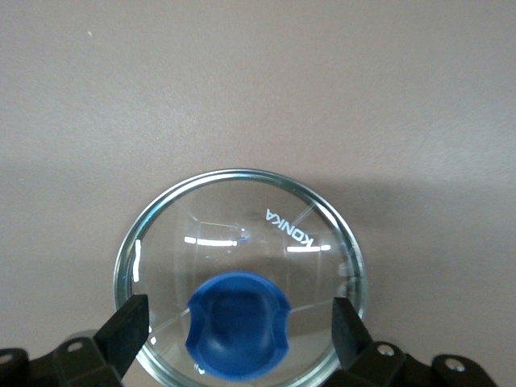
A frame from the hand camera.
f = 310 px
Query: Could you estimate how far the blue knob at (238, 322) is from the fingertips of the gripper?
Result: 0.007 m
